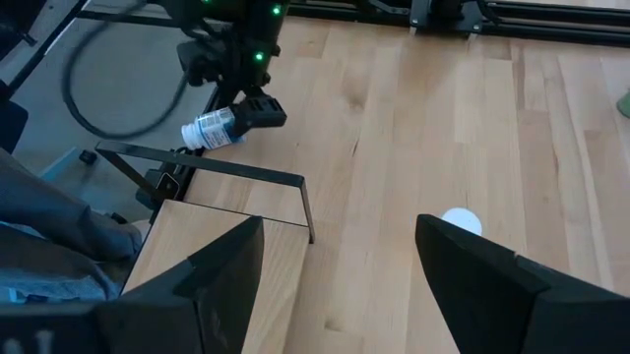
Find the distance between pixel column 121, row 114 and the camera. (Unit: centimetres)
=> Approximately 151.8cm.
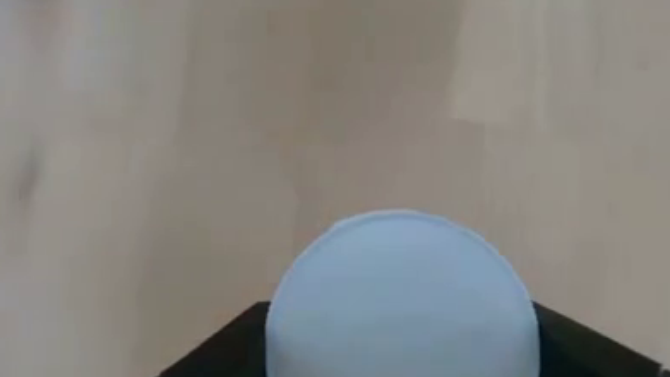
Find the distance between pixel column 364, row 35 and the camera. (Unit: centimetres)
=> Approximately 19.5cm.
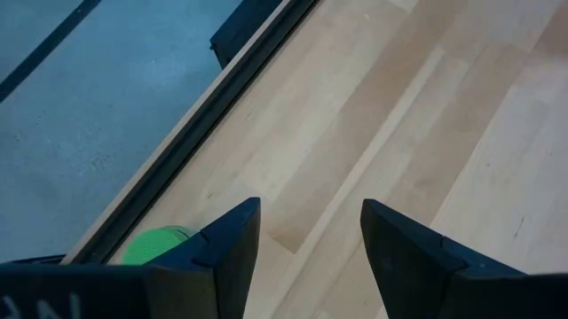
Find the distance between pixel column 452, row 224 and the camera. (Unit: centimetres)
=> Approximately 28.2cm.
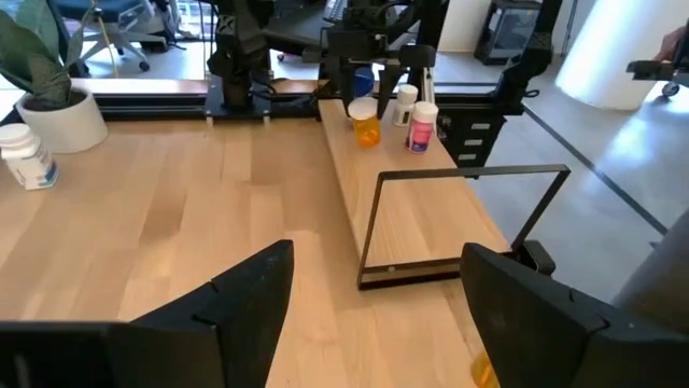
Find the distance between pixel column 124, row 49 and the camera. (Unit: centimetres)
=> Approximately 311.9cm.
